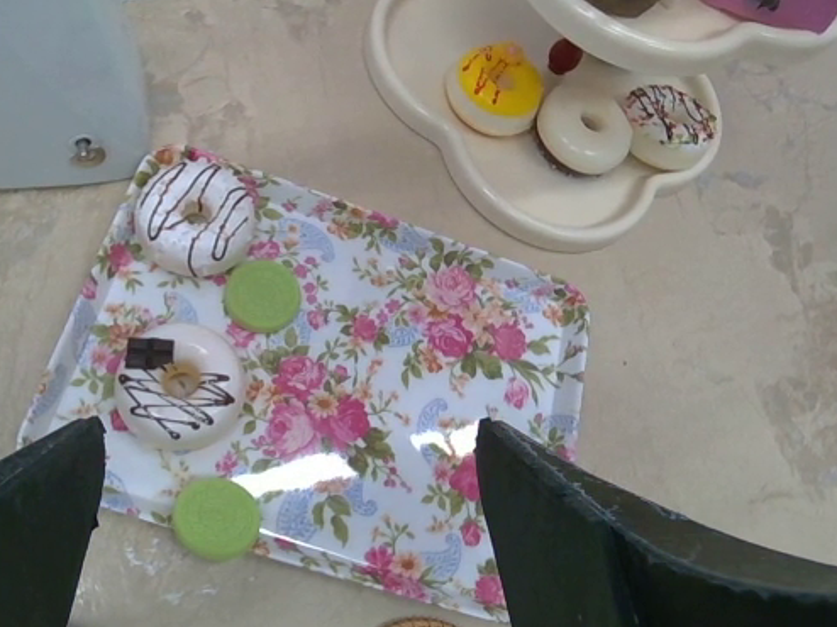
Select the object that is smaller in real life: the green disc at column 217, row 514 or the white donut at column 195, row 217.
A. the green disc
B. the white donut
A
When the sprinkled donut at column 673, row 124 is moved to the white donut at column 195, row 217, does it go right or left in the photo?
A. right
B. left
B
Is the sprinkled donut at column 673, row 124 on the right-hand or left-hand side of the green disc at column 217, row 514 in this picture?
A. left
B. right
B
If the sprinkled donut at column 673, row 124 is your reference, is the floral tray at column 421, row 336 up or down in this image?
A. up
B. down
B
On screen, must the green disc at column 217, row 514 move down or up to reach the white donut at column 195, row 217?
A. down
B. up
B
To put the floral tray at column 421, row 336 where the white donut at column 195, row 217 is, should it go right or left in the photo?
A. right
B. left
B
